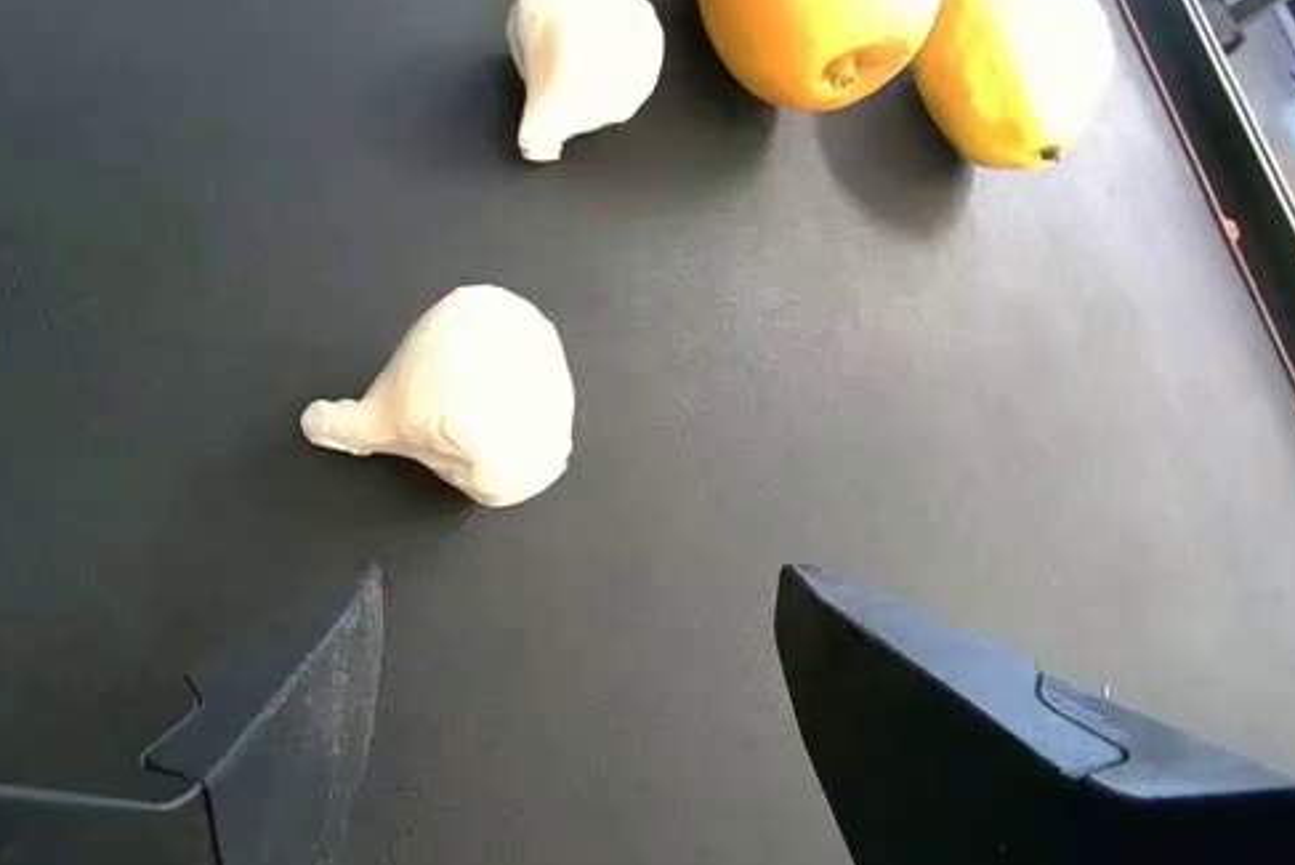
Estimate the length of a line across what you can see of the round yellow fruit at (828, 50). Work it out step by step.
Physical span ≈ 4.7 cm
Edge pixels: (716, 50), (916, 50)
Apparent span = 916 − 716 = 200 px
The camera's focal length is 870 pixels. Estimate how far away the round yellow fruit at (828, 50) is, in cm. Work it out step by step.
Depth = focal length × physical span ÷ apparent span = 870 × 4.7 ÷ 200 = 20.4 cm
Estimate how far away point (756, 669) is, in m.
0.17
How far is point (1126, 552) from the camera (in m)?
0.25
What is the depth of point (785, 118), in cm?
24.0
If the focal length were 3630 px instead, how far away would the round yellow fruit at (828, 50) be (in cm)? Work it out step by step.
Depth = focal length × physical span ÷ apparent span = 3630 × 4.7 ÷ 200 = 85.3 cm
